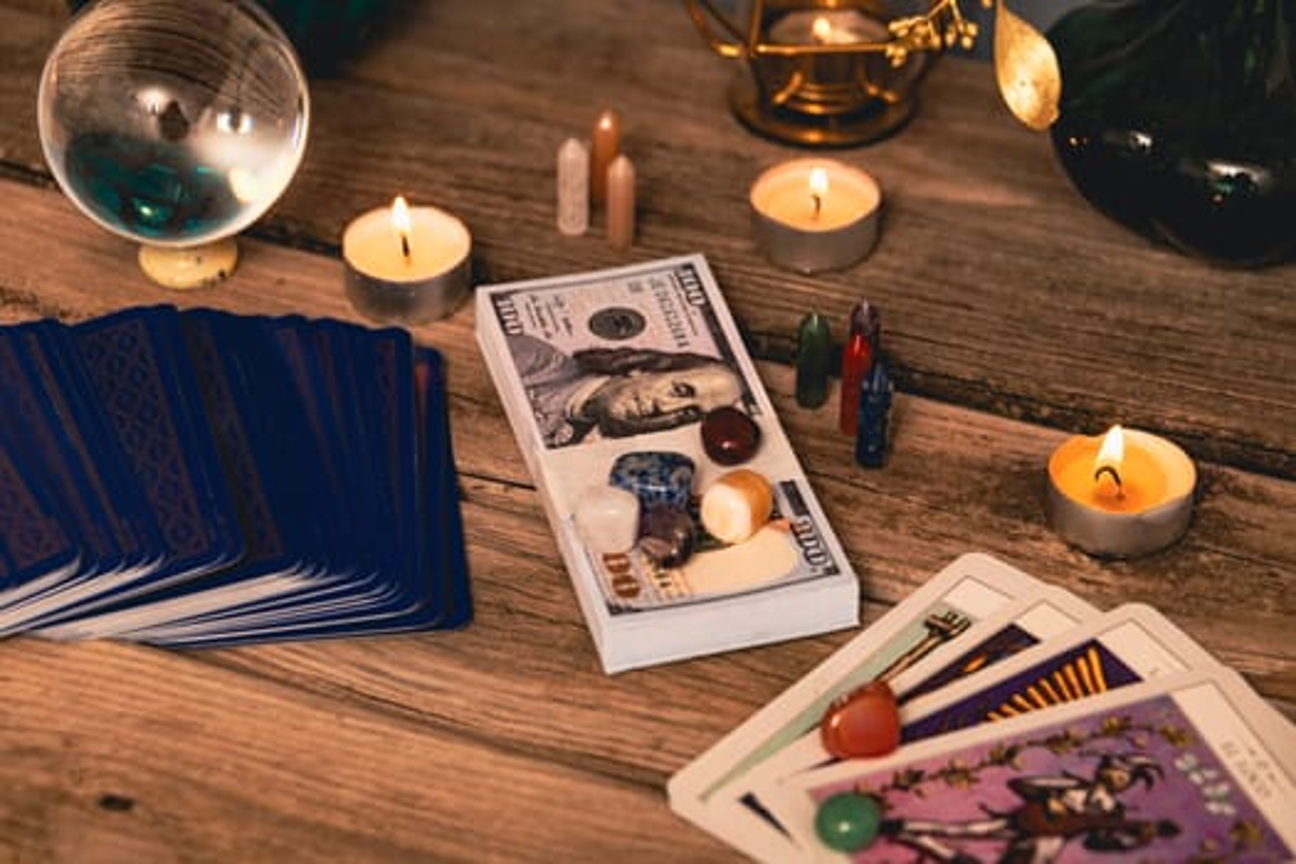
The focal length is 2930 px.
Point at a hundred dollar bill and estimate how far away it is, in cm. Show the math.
Location: (660, 398)
Opposite edges: (556, 280), (768, 640)
Apparent span = sqrt((768 - 556)**2 + (640 - 280)**2) = 418 px
True span ~ 11.4 cm
Depth = focal length * true span / apparent span = 2930 * 11.4 / 418 = 79.9 cm
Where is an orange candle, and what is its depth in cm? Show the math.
Location: (815, 213)
Opposite edges: (751, 211), (877, 220)
Apparent span = sqrt((877 - 751)**2 + (220 - 211)**2) = 126 px
True span ~ 3.8 cm
Depth = focal length * true span / apparent span = 2930 * 3.8 / 126 = 88.4 cm
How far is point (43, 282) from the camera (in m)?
0.865
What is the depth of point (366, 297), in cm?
84.7
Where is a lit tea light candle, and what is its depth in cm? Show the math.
Location: (1121, 492)
Opposite edges: (1050, 492), (1193, 490)
Apparent span = sqrt((1193 - 1050)**2 + (492 - 490)**2) = 143 px
True span ~ 3.8 cm
Depth = focal length * true span / apparent span = 2930 * 3.8 / 143 = 77.9 cm
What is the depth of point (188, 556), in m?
0.744
